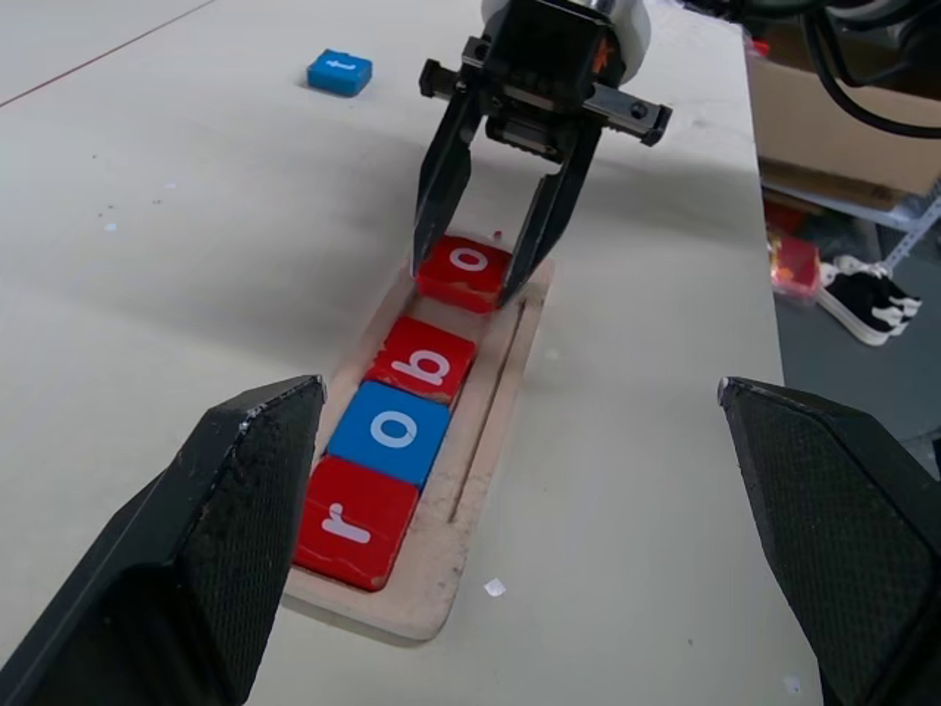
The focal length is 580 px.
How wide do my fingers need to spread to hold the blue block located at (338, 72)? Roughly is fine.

~3 cm

